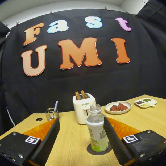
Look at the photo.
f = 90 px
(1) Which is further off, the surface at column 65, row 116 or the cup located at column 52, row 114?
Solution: surface at column 65, row 116
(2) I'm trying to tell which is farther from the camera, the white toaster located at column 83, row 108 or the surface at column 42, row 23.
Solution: surface at column 42, row 23
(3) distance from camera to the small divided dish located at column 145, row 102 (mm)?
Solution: 508
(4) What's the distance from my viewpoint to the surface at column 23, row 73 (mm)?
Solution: 679
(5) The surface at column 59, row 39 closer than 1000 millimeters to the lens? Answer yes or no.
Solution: Yes
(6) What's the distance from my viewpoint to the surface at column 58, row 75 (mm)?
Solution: 678
